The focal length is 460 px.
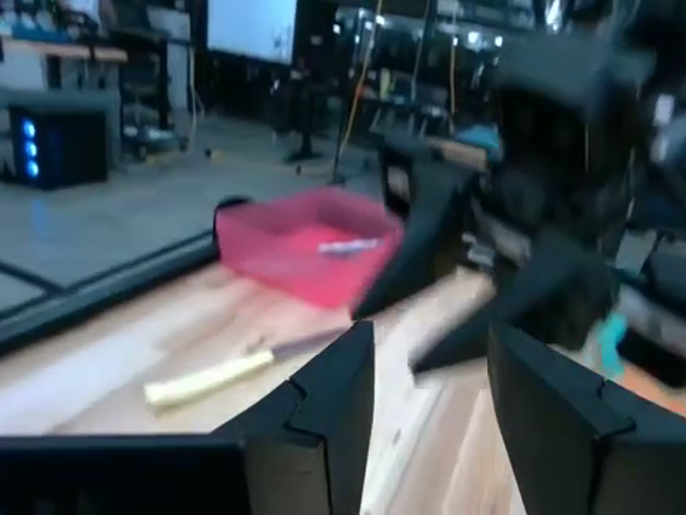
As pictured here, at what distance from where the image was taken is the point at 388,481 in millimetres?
325

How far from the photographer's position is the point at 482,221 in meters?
0.223

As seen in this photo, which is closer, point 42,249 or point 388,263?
point 388,263

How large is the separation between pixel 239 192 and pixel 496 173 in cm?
337.5

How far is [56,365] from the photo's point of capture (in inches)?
15.54

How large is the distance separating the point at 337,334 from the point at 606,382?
0.426 m

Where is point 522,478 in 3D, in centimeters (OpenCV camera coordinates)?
(3.3, 4.1, 8.2)

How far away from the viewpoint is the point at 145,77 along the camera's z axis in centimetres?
397.5

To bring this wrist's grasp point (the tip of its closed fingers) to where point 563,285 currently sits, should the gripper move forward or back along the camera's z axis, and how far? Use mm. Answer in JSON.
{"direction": "forward", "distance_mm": 61}

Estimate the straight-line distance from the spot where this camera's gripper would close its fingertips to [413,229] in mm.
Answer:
107

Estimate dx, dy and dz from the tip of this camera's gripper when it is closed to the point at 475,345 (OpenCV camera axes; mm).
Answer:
(28, 13, 60)

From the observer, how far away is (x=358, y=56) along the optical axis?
3959 millimetres

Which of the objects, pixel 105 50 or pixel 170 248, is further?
pixel 105 50

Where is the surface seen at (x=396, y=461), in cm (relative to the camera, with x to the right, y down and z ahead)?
(4.0, 15.2, 34.2)

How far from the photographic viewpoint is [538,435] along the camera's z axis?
0.075 meters

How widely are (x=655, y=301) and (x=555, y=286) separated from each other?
0.040 m

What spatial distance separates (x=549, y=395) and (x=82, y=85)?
3975 millimetres

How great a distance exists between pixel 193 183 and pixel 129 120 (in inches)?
37.77

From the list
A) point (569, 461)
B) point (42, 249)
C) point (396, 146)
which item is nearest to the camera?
point (569, 461)

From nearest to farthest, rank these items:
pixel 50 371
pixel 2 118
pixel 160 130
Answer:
pixel 50 371 < pixel 2 118 < pixel 160 130

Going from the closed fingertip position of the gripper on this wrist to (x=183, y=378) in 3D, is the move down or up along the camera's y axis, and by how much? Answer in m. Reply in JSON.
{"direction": "down", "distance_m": 0.081}

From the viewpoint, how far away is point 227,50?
453.5 centimetres

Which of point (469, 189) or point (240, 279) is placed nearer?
point (469, 189)

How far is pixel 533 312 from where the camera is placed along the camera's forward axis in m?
0.174

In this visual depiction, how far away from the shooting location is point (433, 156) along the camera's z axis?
23.1 centimetres

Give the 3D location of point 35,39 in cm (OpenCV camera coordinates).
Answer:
(-175.0, -124.7, 282.8)

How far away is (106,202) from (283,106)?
2325 mm
